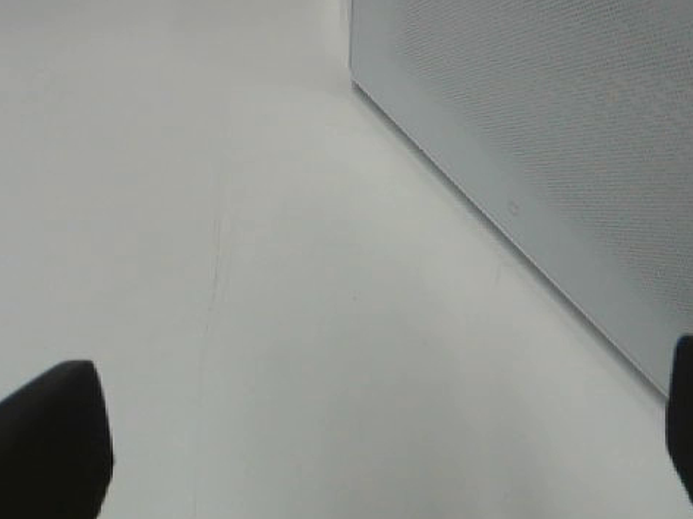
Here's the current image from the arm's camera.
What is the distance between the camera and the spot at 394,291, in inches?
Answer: Roughly 17.2 inches.
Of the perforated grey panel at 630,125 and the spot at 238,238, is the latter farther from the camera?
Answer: Yep
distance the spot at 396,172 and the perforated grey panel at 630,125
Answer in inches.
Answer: They're about 7.8 inches apart.
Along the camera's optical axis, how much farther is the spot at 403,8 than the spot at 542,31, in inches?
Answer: About 3.6 inches.
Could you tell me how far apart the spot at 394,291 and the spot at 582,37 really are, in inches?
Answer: 7.3 inches or so.
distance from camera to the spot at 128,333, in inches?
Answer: About 16.5 inches.
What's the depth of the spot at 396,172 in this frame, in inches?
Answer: Approximately 19.5 inches.
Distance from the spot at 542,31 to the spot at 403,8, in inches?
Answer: About 4.6 inches apart.
